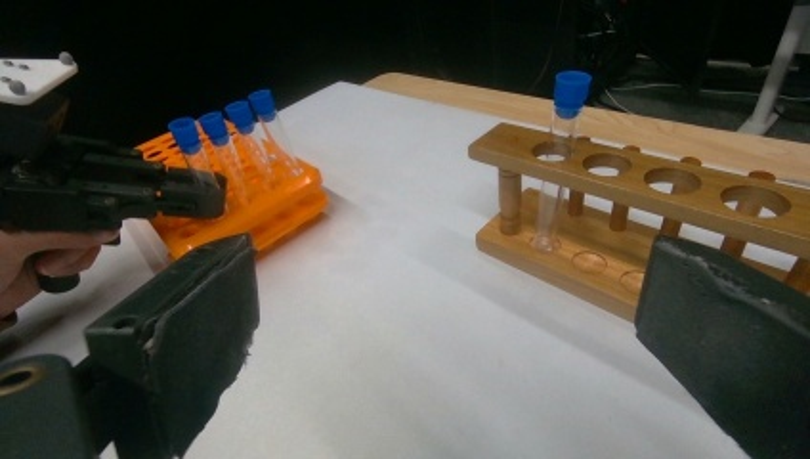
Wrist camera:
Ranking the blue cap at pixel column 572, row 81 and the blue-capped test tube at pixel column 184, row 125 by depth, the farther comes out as the blue-capped test tube.
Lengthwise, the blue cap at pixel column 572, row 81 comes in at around 0.02 m.
